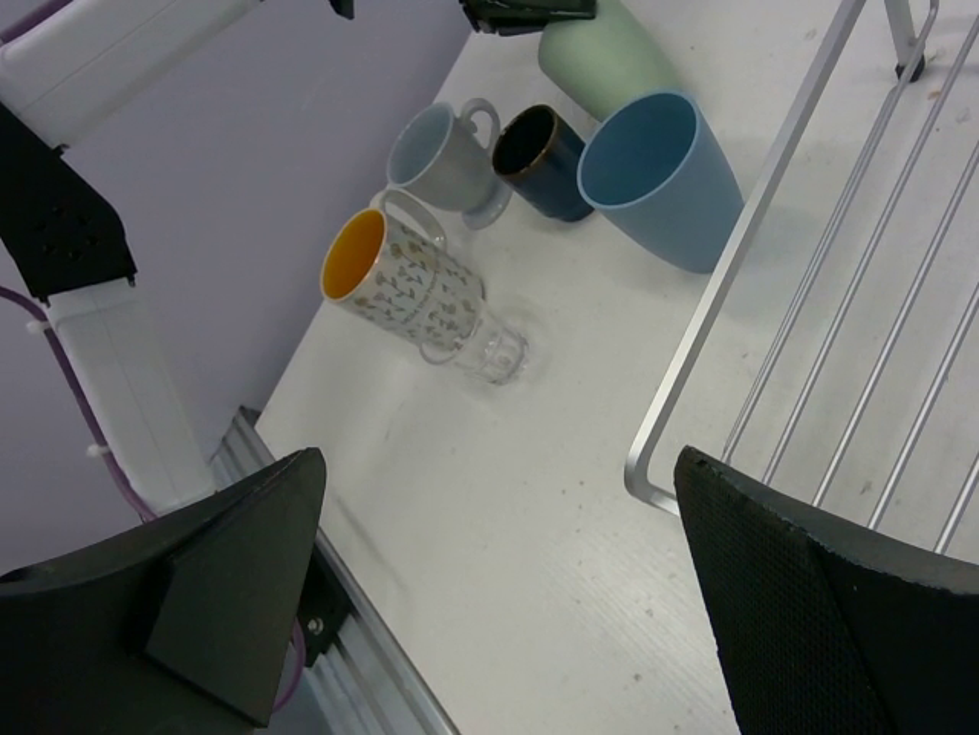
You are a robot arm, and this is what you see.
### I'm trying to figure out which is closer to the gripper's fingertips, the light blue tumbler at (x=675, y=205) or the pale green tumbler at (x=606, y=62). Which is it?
The light blue tumbler

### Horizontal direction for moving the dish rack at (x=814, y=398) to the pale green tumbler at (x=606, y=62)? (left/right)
Left

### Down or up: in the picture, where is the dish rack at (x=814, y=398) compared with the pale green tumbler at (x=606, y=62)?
Down

